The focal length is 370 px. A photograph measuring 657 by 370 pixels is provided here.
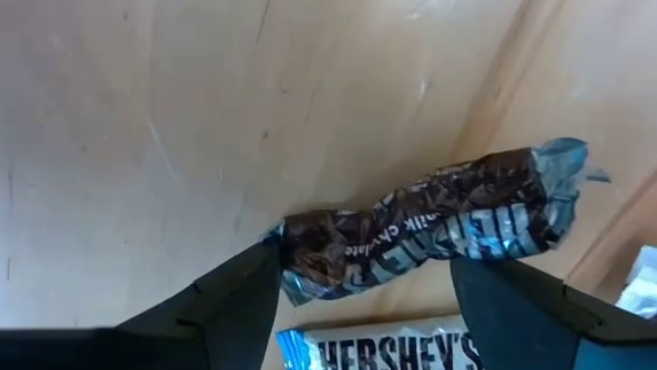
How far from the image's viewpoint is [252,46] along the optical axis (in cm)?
7.9

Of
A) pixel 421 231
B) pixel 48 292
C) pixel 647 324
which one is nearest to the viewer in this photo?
pixel 647 324

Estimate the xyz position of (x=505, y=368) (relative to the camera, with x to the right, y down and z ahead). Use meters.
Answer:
(0.037, 0.039, 0.077)

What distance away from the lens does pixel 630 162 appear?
0.317 ft

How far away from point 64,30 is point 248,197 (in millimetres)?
53

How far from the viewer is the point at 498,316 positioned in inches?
3.12

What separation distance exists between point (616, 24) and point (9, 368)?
0.117m

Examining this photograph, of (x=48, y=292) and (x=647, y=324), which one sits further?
(x=48, y=292)

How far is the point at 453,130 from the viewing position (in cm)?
9.0

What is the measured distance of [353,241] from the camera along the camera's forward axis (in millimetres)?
94

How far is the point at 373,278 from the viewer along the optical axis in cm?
9.3

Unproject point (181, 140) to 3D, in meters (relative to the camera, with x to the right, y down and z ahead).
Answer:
(-0.035, -0.011, 0.089)

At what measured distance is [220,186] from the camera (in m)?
0.095

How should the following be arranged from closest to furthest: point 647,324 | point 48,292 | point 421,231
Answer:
point 647,324, point 421,231, point 48,292

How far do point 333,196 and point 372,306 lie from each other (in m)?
0.042

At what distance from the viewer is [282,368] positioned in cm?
12.9

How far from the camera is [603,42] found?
0.082 m

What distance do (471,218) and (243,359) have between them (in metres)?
0.055

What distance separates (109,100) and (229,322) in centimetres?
5.6

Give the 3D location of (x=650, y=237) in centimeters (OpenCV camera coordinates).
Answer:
(9.7, 1.6, 10.9)

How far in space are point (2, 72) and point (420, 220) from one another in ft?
0.316

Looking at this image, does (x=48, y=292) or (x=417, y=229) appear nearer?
(x=417, y=229)

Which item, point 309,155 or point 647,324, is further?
point 309,155
